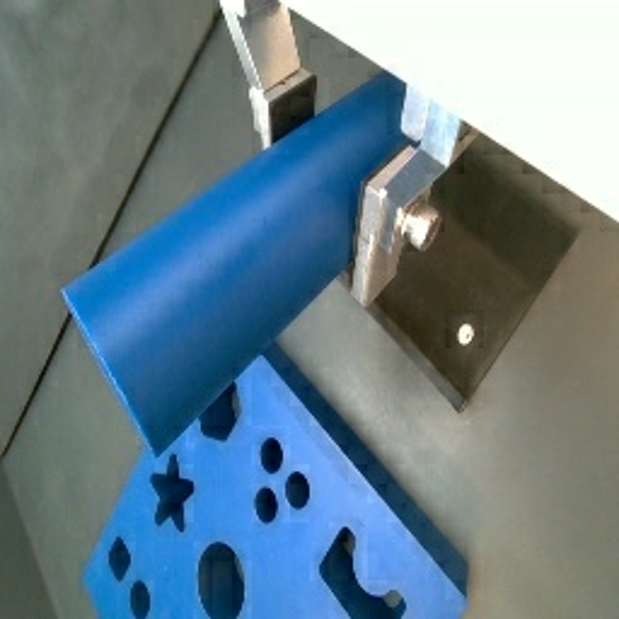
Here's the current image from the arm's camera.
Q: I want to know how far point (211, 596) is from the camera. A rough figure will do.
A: around 29 cm
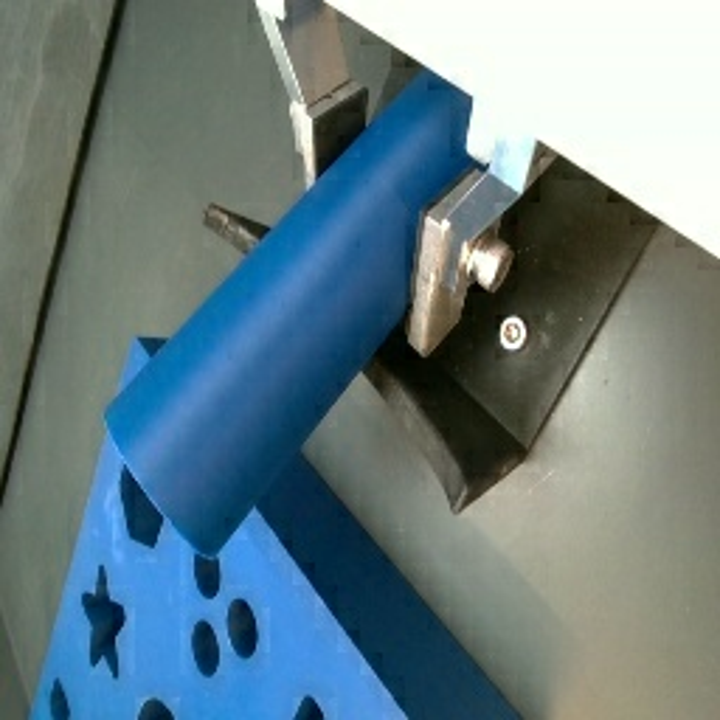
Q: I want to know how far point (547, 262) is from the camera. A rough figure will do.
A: around 16 cm
